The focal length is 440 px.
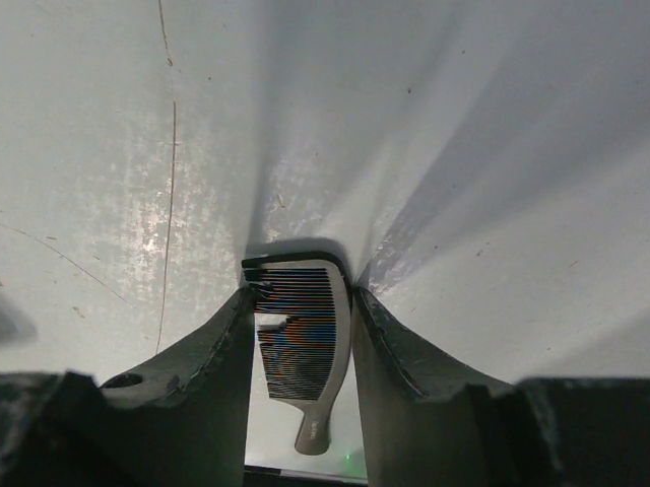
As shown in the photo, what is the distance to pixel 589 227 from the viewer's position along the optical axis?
0.125 metres

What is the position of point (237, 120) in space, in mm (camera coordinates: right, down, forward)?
(-19, -27, 96)

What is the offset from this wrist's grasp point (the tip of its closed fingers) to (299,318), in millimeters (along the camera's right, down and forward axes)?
(-2, 8, 2)

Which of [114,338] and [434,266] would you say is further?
[114,338]

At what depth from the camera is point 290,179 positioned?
109 mm

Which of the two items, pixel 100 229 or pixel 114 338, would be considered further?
pixel 114 338

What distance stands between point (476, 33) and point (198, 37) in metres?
0.052

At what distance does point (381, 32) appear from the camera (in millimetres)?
82

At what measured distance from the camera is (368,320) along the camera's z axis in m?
0.112

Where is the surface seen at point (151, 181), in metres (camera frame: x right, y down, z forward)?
(-0.044, -0.016, 0.109)

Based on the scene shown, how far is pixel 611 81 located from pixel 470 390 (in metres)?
0.081

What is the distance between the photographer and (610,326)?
0.552ft

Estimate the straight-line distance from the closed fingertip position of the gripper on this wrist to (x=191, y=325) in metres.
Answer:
0.048

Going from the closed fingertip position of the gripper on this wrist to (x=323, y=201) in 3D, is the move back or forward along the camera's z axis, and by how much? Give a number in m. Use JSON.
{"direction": "back", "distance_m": 0.034}

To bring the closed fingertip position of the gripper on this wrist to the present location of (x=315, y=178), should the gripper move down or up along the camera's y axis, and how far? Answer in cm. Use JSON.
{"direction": "up", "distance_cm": 3.4}

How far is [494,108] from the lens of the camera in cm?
9.5

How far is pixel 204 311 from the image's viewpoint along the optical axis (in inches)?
6.15

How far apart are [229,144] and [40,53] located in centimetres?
4.1

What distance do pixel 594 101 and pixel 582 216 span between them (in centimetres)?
3.8

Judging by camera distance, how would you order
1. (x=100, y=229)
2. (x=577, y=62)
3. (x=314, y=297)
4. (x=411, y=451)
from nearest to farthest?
(x=411, y=451) < (x=577, y=62) < (x=100, y=229) < (x=314, y=297)

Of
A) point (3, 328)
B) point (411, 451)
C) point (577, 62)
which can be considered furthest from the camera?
point (3, 328)

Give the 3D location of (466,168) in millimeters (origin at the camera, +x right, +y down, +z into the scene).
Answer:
(34, -18, 108)

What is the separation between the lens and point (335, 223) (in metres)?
0.122

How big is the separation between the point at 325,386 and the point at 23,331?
0.405 ft

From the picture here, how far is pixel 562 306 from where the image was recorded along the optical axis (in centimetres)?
15.7

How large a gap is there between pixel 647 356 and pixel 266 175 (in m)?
0.183

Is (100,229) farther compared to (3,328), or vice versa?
(3,328)
